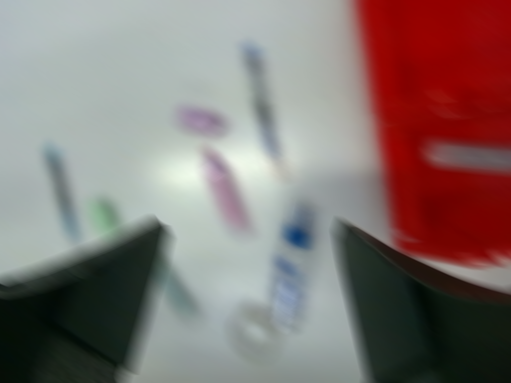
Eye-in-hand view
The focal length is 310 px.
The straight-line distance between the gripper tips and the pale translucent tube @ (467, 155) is 23.6 cm.
